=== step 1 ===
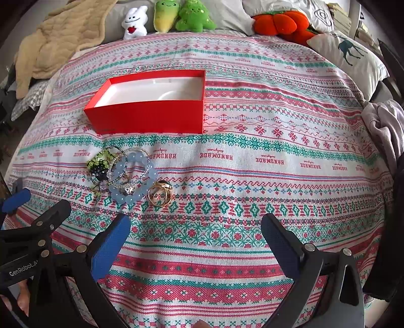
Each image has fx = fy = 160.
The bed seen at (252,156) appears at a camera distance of 19.1cm.
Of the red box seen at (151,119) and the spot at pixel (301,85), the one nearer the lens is the red box seen at (151,119).
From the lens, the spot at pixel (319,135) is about 20.8cm away.
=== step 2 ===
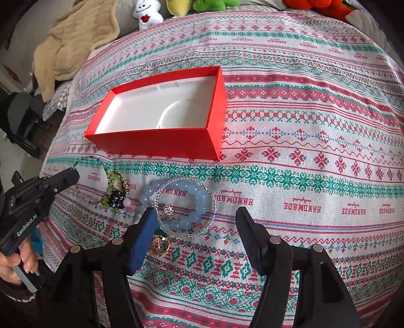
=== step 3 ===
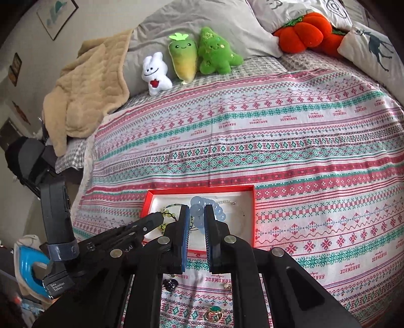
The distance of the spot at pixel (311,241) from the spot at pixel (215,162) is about 22.0cm.
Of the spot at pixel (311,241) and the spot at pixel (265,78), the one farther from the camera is the spot at pixel (265,78).
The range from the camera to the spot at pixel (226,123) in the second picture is 18.0cm.
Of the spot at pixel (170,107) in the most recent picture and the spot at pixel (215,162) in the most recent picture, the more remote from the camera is the spot at pixel (170,107) in the most recent picture.
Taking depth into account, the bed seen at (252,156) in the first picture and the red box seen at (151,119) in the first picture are 14.2cm apart.
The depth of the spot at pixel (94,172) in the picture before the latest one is 21.3cm.
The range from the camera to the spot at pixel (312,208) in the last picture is 18.5cm.
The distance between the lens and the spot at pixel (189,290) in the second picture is 11.1cm.
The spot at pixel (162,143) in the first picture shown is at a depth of 19.9cm.
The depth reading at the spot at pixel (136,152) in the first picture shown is 20.0cm.
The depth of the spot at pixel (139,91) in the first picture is 21.9cm.
